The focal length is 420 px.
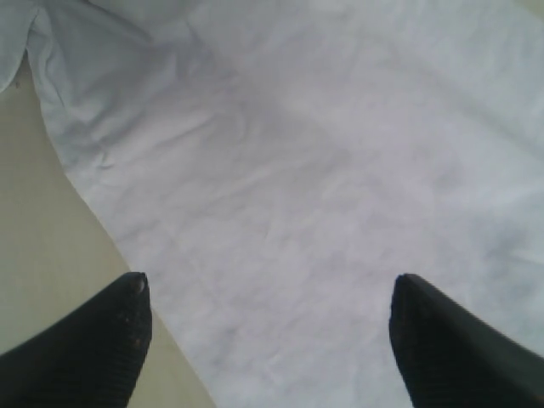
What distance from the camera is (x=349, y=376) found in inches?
7.47

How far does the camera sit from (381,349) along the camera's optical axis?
7.48 inches

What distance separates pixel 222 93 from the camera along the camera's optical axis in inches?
9.46

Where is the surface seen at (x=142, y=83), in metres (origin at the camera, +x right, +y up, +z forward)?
(-0.077, 0.063, 0.253)

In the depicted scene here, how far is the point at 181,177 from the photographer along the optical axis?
0.23 metres

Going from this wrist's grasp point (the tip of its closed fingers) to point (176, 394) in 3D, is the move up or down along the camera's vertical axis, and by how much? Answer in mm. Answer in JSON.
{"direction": "down", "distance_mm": 65}

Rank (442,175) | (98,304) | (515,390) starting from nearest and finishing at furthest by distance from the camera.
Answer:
(515,390), (98,304), (442,175)

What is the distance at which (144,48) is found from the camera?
0.26 meters

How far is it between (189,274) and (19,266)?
0.10m

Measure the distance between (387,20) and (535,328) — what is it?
0.17 metres

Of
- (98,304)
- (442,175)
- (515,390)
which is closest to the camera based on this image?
(515,390)

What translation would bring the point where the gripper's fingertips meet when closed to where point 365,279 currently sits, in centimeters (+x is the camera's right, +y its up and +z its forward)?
(4.3, -0.9, 7.9)

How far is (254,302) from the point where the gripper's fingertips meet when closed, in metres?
0.09

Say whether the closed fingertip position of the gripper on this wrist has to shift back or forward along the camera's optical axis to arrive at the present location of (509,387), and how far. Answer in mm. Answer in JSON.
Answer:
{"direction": "back", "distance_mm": 53}

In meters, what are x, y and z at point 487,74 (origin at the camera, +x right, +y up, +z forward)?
(0.108, 0.057, 0.210)

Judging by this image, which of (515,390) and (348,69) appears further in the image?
(348,69)

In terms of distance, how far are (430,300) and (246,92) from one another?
168 mm

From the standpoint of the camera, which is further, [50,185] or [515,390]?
[50,185]

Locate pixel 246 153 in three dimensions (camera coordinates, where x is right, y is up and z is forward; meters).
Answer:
(-0.013, 0.019, 0.229)

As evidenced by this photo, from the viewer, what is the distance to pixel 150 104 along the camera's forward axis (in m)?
0.25

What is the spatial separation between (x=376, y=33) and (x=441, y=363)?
7.28 inches

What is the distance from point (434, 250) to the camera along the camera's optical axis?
0.651 feet

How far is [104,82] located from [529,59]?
23.4cm

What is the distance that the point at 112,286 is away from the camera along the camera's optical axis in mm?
106

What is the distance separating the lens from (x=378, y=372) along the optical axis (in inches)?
7.39

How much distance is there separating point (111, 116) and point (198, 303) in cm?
12.3
